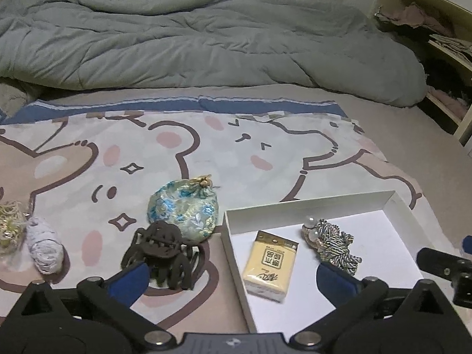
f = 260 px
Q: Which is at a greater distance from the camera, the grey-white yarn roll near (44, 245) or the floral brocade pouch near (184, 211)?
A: The floral brocade pouch.
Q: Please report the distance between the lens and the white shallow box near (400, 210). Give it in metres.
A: 0.380 m, roughly.
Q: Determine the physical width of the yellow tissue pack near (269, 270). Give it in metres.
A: 0.054 m or so.
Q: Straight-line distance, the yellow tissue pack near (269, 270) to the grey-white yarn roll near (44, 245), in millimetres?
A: ~265 mm
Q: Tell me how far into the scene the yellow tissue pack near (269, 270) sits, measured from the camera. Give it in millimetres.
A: Roughly 280 mm from the viewpoint.
